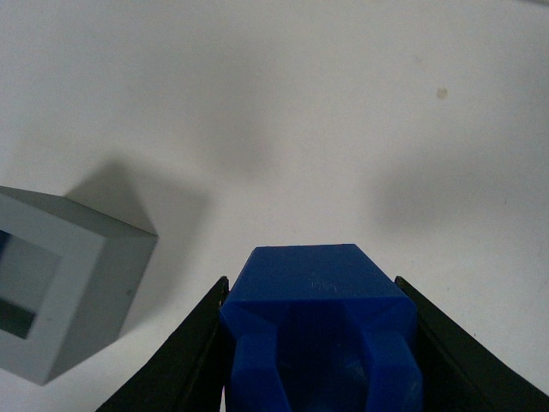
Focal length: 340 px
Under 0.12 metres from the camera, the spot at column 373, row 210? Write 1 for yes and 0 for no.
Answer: 0
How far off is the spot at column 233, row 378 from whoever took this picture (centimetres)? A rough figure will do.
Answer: 6 centimetres
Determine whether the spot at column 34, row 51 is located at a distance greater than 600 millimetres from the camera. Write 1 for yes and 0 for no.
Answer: 0
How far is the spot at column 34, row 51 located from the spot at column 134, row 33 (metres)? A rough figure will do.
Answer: 0.08 metres
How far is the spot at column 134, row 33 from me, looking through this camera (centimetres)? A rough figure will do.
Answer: 28 centimetres
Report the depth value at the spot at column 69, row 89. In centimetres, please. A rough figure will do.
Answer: 28 centimetres
